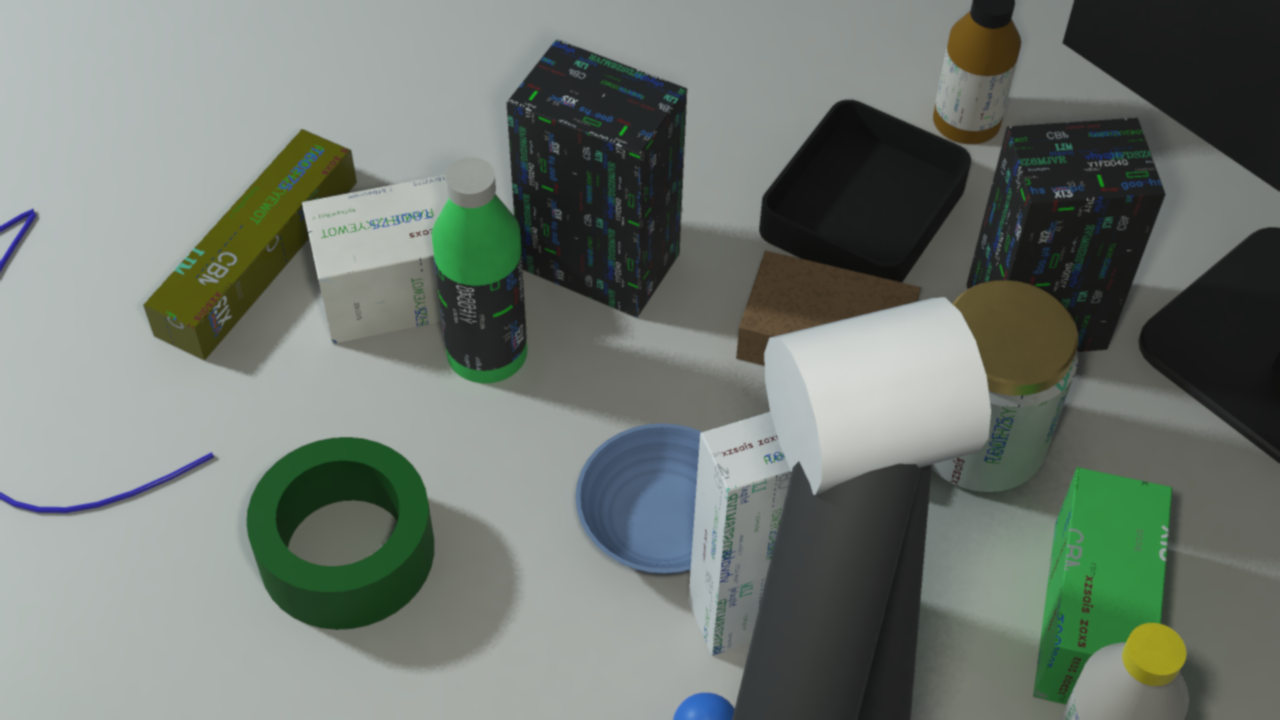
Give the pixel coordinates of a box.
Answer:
(248,246)

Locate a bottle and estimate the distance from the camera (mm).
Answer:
(977, 73), 1298 mm

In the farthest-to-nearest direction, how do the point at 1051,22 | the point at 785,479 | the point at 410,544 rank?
the point at 1051,22 → the point at 410,544 → the point at 785,479

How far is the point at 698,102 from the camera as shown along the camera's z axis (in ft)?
4.53

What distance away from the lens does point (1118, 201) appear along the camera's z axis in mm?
1113

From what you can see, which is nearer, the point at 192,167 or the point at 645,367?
the point at 645,367

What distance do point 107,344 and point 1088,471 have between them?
2.173 ft

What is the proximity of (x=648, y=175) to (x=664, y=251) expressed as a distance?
110 millimetres

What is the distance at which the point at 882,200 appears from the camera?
1.32 meters

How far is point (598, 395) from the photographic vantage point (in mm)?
1216

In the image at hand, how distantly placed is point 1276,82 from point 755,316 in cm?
36.2

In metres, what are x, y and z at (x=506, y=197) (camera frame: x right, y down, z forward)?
(-0.098, -0.120, 1.320)

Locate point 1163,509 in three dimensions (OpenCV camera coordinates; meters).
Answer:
(0.318, 0.091, 1.087)

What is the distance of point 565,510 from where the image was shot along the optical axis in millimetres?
1162

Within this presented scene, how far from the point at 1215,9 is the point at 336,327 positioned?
610 millimetres

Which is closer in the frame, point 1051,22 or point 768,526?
point 768,526

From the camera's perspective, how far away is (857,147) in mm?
1350

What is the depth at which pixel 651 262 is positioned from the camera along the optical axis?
1232mm

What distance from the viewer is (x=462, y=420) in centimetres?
120.2
